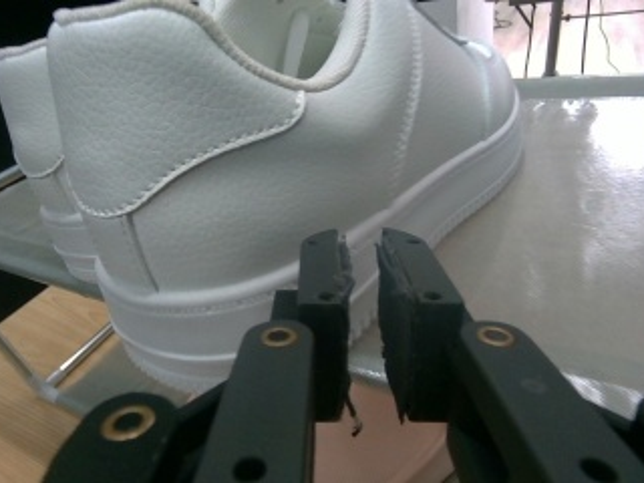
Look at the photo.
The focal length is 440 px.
From the camera, how far is pixel (192, 423)?

I'd say 6.1 centimeters.

From the camera's viewpoint, is pixel (290, 194) closer in than pixel (496, 192)? (Y/N)

Y

Which object, pixel (636, 206) or pixel (172, 83), has more distance to the camera?

Pixel (636, 206) is the more distant one.

How far off is pixel (574, 45) from whoever took this picture?

151.8 centimeters from the camera.

